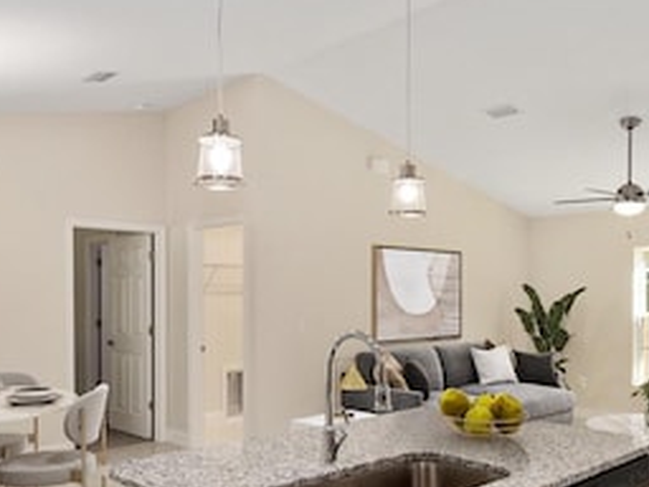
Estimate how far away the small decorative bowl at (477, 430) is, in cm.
256.1
